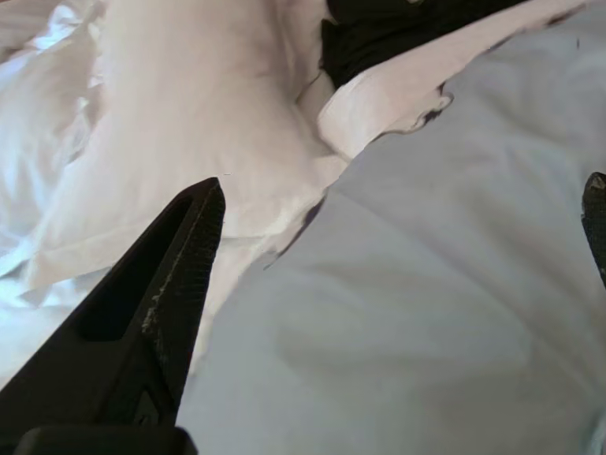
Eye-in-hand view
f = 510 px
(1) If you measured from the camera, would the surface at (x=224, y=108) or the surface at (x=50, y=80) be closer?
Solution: surface at (x=224, y=108)
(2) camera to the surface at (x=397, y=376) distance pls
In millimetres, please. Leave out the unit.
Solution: 205
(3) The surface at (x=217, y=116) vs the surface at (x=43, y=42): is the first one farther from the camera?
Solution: No
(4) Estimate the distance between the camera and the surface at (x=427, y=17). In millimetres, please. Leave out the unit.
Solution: 791
